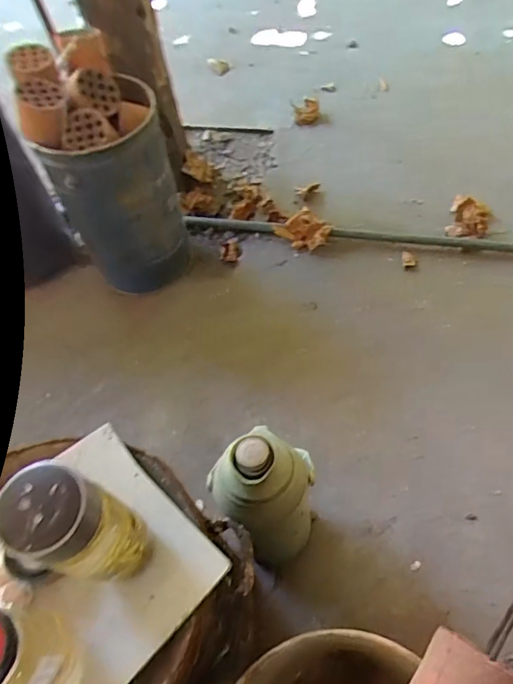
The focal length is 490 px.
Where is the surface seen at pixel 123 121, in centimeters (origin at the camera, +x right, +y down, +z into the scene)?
(-28.7, -47.4, 113.8)

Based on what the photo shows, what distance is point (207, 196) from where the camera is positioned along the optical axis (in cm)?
160.3

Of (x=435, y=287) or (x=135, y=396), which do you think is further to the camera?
(x=435, y=287)

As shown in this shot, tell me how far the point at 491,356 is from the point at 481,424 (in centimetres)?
21.4

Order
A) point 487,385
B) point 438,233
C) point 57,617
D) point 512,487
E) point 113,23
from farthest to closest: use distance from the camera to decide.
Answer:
1. point 438,233
2. point 113,23
3. point 487,385
4. point 512,487
5. point 57,617

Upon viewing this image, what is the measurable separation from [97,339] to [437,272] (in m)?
0.96

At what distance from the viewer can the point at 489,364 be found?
120.8cm

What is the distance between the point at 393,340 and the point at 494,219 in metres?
0.50

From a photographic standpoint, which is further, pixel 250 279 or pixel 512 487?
pixel 250 279

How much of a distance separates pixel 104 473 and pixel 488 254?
1.23 m

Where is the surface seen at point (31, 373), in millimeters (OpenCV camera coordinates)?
(-611, 91, 1373)

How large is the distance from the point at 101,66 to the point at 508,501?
1278 mm

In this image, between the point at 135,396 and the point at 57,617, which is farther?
the point at 135,396

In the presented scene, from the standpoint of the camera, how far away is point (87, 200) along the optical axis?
1160 mm

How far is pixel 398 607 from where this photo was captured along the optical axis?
88.9cm

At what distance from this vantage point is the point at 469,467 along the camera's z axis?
41.06 inches

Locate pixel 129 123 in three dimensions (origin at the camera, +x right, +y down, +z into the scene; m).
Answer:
(-0.273, -0.473, 1.141)

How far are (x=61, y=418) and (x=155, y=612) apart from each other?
2.718 ft

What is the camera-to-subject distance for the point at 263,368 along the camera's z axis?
1.26 metres

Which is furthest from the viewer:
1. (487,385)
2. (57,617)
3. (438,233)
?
(438,233)

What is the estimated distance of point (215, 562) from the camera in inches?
20.83

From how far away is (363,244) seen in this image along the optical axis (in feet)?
4.75

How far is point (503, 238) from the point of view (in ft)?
4.64
